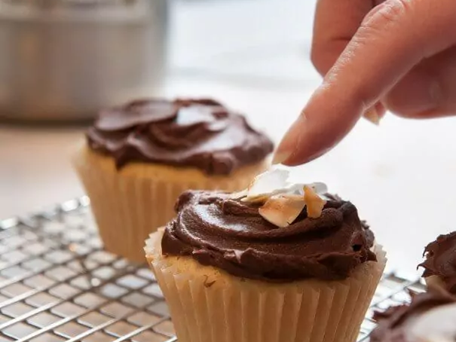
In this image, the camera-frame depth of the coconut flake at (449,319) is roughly 12 in.
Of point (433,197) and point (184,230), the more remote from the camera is point (433,197).
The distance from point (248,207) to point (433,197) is 7 in.
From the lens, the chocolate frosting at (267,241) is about 15 in away.
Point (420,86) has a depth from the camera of 15 in.
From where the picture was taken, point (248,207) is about 15 in away.
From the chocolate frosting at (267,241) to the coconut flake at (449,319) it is 3 in.
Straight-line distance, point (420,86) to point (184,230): 3 in.
